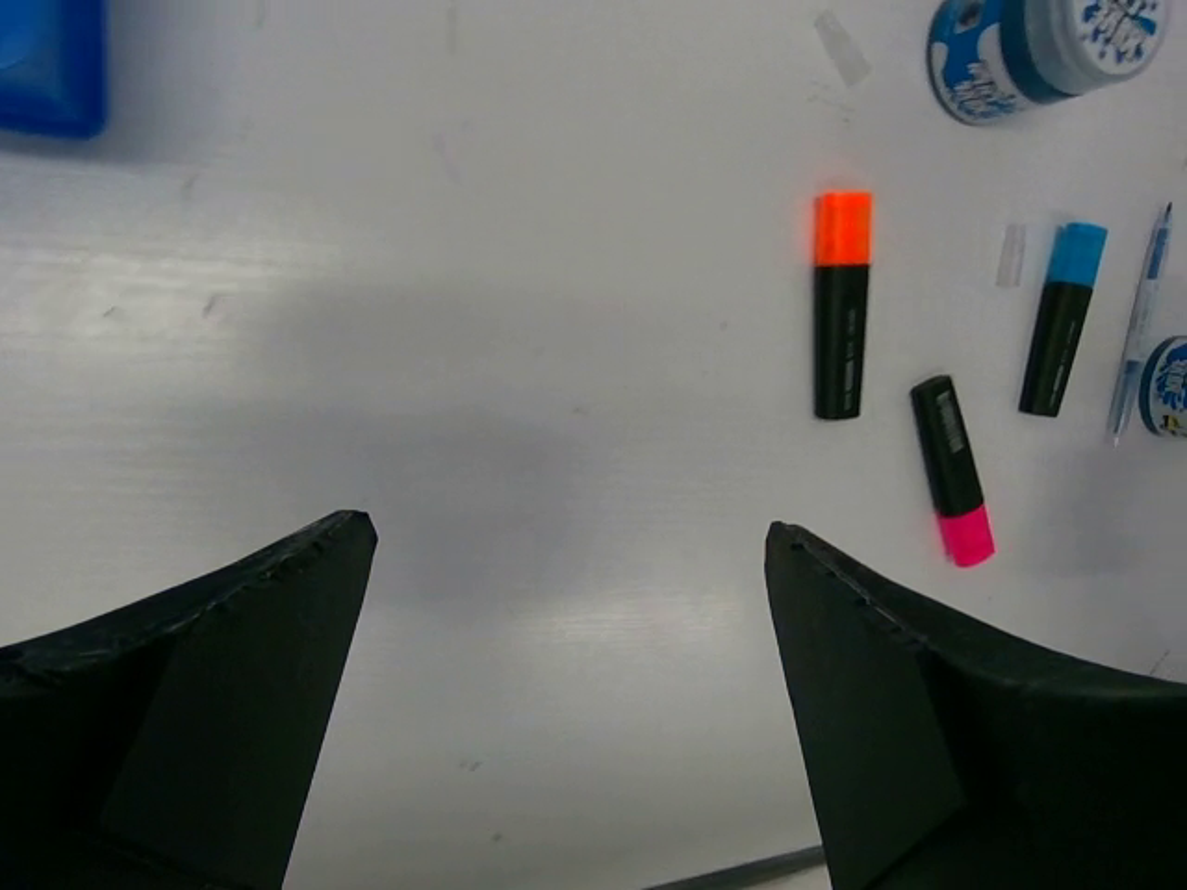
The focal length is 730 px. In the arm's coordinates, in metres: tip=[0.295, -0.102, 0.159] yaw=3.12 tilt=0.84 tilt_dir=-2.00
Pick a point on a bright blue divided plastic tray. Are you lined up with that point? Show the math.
Bright blue divided plastic tray: at (51, 38)
Spot straight below the gripper: (428, 450)
Error right in the image ≈ -0.106 m
Error up in the image ≈ 0.122 m
Image right, in the arm's axes = (cos(yaw), sin(yaw)) = (cos(3.12), sin(3.12)) = (-1.000, 0.022)
Image up, in the arm's axes = (-sin(yaw), cos(yaw)) = (-0.022, -1.000)
Move = error right * image right + error up * image up = -0.106 * (-1.000, 0.022) + 0.122 * (-0.022, -1.000) = (0.103, -0.124) m
Target = tip + move = (0.295, -0.102) + (0.103, -0.124) = (0.398, -0.226) m
Length of the move = sqrt(0.103^2 + (-0.124)^2) = 0.161 m
Lined up (within 0.02 m)? 0.161 >= 0.02, so no
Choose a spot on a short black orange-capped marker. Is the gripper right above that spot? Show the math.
Short black orange-capped marker: at (842, 212)
Spot straight below the gripper: (428, 450)
Error right in the image ≈ 0.182 m
Error up in the image ≈ 0.101 m
Image right, in the arm's axes = (cos(yaw), sin(yaw)) = (cos(3.12), sin(3.12)) = (-1.000, 0.022)
Image up, in the arm's axes = (-sin(yaw), cos(yaw)) = (-0.022, -1.000)
Move = error right * image right + error up * image up = 0.182 * (-1.000, 0.022) + 0.101 * (-0.022, -1.000) = (-0.184, -0.097) m
Target = tip + move = (0.295, -0.102) + (-0.184, -0.097) = (0.111, -0.199) m
Length of the move = sqrt((-0.184)^2 + (-0.097)^2) = 0.208 m
Lined up (within 0.02 m)? 0.208 >= 0.02, so no
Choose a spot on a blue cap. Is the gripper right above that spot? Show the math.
Blue cap: at (1078, 254)
Spot straight below the gripper: (428, 450)
Error right in the image ≈ 0.345 m
Error up in the image ≈ 0.092 m
Image right, in the arm's axes = (cos(yaw), sin(yaw)) = (cos(3.12), sin(3.12)) = (-1.000, 0.022)
Image up, in the arm's axes = (-sin(yaw), cos(yaw)) = (-0.022, -1.000)
Move = error right * image right + error up * image up = 0.345 * (-1.000, 0.022) + 0.092 * (-0.022, -1.000) = (-0.347, -0.084) m
Target = tip + move = (0.295, -0.102) + (-0.347, -0.084) = (-0.052, -0.186) m
Length of the move = sqrt((-0.347)^2 + (-0.084)^2) = 0.357 m
Lined up (within 0.02 m)? 0.357 >= 0.02, so no
